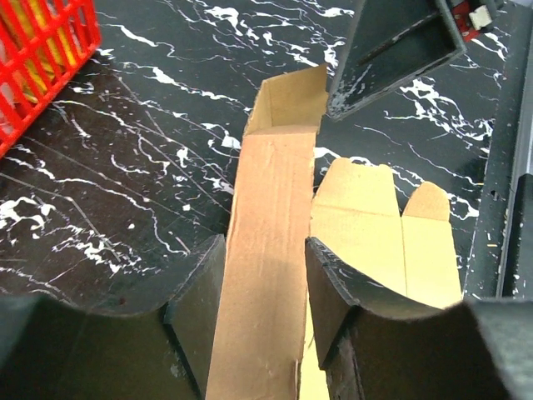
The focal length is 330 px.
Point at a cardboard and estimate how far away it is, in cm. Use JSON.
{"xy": [258, 346], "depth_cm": 16.2}
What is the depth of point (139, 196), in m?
0.289
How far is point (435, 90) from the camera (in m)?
0.387
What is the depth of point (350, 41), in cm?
18.9
